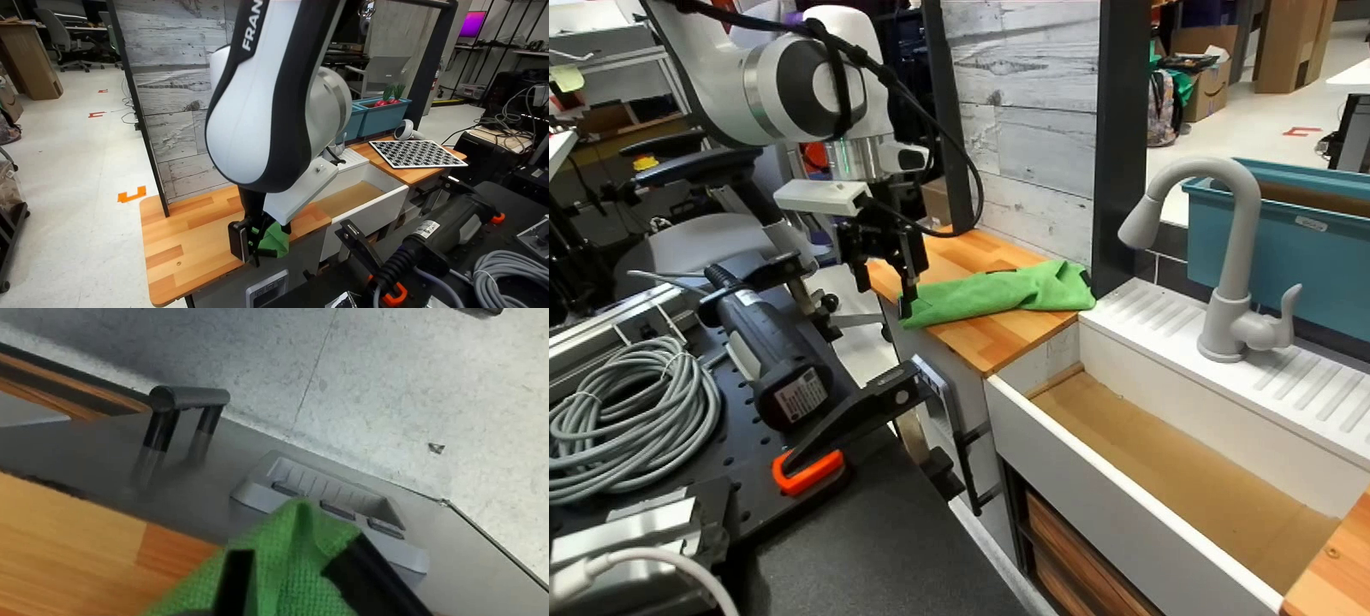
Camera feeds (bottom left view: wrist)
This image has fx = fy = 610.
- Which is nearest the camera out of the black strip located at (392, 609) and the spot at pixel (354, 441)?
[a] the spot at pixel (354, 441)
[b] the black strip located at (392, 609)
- [b]
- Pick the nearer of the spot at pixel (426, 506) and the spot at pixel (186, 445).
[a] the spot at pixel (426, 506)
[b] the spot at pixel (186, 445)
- [b]
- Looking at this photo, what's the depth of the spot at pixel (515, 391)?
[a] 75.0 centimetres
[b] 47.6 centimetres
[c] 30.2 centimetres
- [a]
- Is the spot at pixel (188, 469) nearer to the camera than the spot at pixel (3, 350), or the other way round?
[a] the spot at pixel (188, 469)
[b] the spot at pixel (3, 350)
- [a]
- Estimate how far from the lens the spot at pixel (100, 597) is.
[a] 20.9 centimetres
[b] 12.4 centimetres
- [a]
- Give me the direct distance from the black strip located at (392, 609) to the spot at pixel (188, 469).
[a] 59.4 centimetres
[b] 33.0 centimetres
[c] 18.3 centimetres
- [c]
